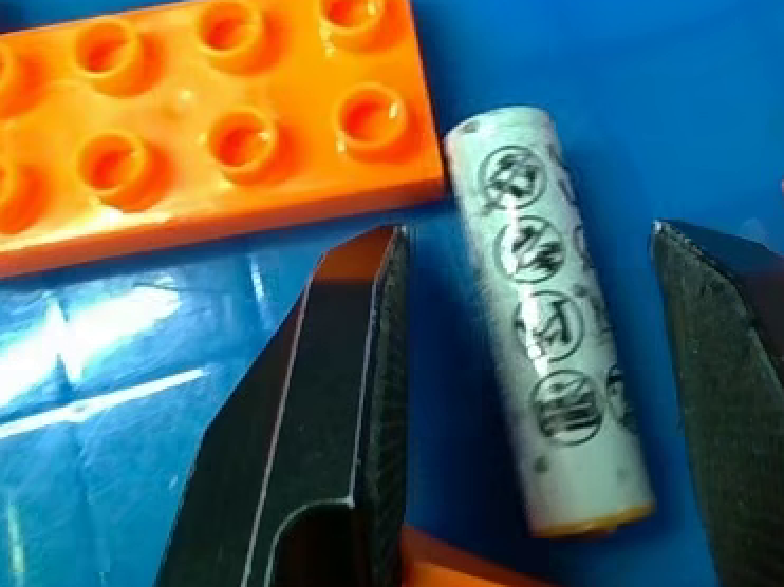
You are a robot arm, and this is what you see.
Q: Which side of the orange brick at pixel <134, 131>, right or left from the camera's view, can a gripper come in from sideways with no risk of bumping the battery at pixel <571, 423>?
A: left
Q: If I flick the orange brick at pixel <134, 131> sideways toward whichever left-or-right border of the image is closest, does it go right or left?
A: left
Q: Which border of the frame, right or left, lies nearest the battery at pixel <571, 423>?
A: right
